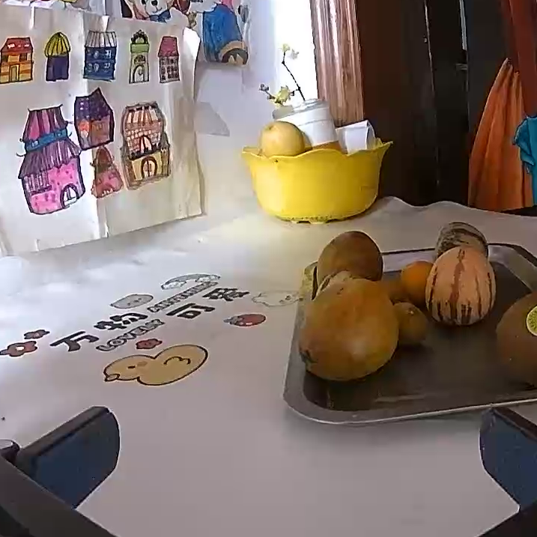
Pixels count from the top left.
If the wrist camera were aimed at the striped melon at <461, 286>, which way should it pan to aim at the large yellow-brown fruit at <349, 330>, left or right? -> left
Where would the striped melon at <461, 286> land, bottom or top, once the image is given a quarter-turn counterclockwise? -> top
